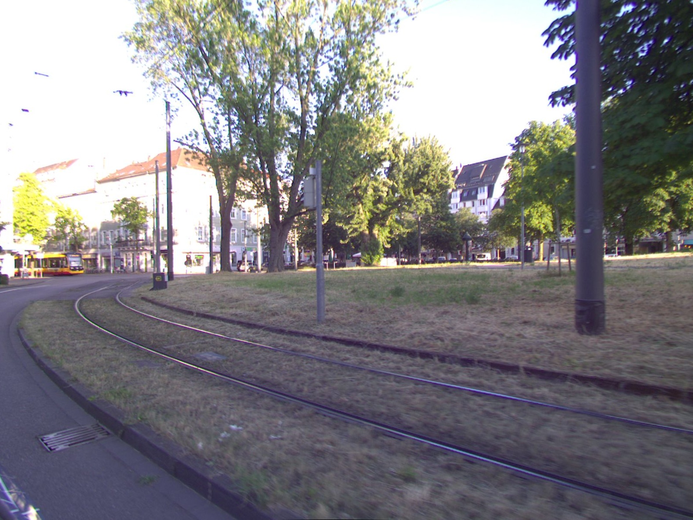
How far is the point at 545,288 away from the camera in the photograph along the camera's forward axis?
1191cm

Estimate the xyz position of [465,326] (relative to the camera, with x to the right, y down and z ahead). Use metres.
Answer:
(1.95, 1.07, 7.16)

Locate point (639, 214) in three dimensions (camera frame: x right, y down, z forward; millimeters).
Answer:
(27223, -4120, 40623)

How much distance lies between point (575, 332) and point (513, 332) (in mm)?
843

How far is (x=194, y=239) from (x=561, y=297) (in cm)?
7072

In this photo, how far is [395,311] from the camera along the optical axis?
9375mm

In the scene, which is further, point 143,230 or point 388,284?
point 143,230

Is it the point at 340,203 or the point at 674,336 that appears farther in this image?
the point at 340,203

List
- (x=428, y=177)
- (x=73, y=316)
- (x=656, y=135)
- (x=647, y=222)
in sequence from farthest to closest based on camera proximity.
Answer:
1. (x=428, y=177)
2. (x=647, y=222)
3. (x=73, y=316)
4. (x=656, y=135)

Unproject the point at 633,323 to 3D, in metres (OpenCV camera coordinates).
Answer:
(4.50, 0.97, 6.86)

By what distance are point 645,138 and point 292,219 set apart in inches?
808

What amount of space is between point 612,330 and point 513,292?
16.8 feet

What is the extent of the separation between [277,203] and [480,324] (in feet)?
60.1

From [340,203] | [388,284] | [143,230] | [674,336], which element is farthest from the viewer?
[143,230]

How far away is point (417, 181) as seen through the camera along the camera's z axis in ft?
164

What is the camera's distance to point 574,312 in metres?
8.00

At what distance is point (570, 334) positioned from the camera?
644cm

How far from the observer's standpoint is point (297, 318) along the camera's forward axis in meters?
9.05

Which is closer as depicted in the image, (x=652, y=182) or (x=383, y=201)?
(x=652, y=182)

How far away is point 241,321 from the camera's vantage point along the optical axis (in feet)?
31.3

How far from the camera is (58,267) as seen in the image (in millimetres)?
62735

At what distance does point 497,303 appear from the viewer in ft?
31.8

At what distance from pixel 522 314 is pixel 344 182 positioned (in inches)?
705
